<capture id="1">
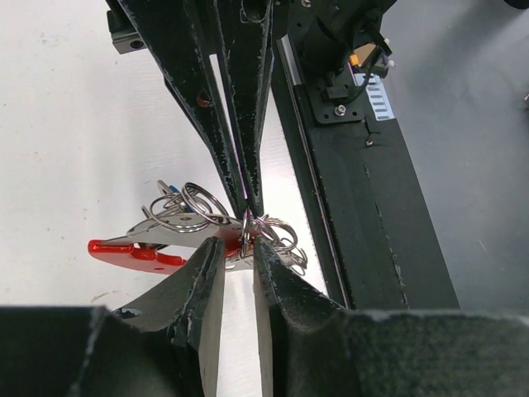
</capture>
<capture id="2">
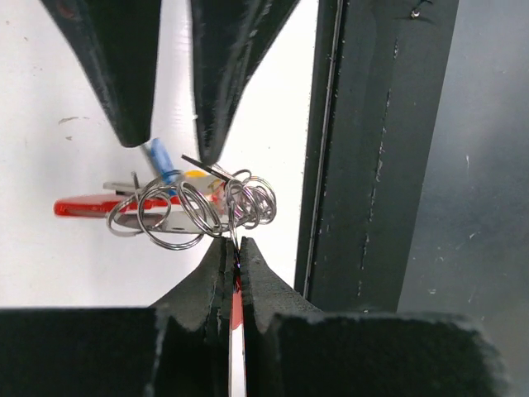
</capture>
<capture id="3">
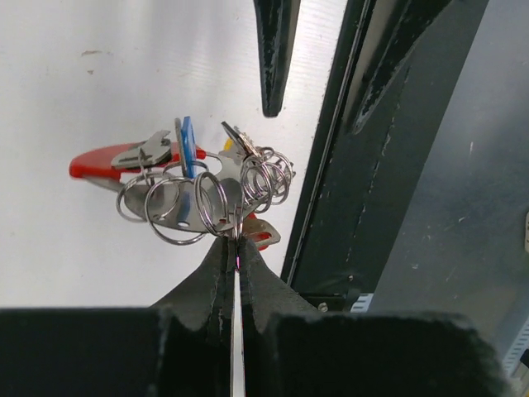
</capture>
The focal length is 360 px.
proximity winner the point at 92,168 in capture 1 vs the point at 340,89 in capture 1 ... The point at 92,168 in capture 1.
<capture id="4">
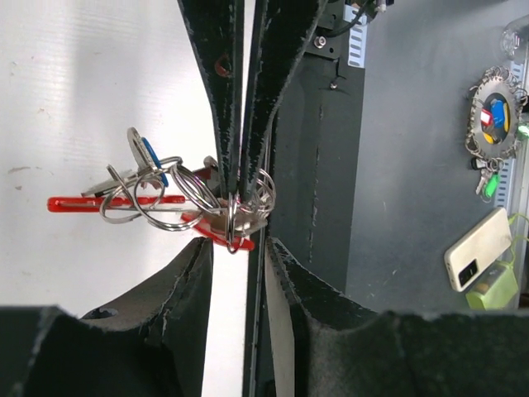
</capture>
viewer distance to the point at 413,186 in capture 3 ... 46 cm.
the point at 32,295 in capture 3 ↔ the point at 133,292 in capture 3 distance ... 11 cm.
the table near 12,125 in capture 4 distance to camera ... 30 cm.
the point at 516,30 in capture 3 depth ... 42 cm.
